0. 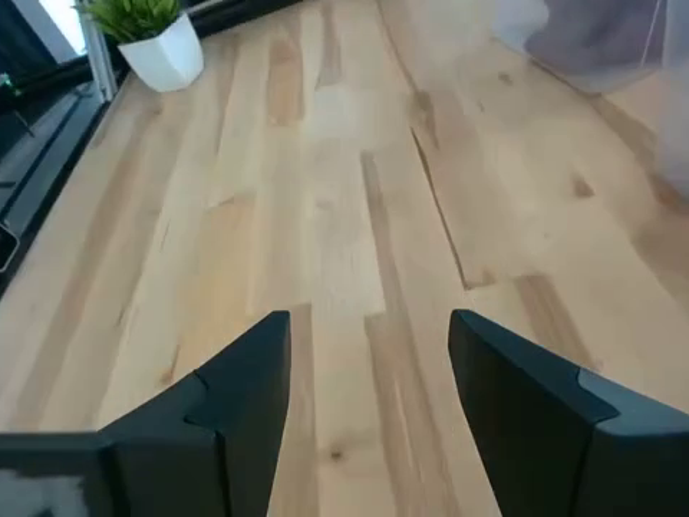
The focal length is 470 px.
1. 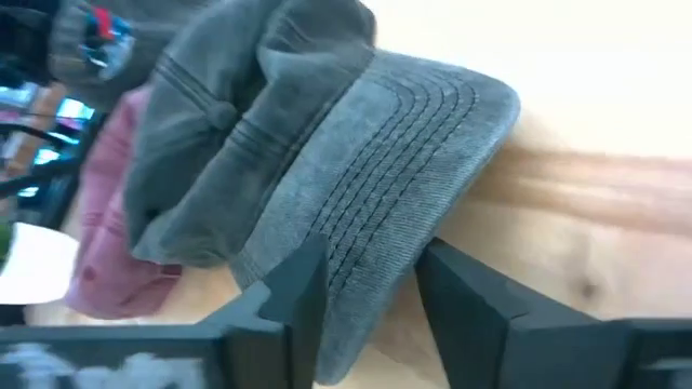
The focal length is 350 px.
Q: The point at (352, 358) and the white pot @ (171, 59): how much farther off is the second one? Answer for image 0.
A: About 29.9 cm.
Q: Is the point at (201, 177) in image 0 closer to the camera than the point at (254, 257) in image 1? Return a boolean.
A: False
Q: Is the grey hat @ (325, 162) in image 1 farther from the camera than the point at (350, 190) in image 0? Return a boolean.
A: False
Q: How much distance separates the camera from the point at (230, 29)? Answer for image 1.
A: About 15.6 cm.
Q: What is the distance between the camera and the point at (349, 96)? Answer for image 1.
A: About 13.5 cm.
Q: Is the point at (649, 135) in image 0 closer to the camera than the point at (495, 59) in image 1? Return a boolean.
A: False
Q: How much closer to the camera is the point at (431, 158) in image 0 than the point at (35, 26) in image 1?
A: 11.7 cm.
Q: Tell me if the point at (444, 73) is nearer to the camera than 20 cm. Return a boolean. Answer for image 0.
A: False
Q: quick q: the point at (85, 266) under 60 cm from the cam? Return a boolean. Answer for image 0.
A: True
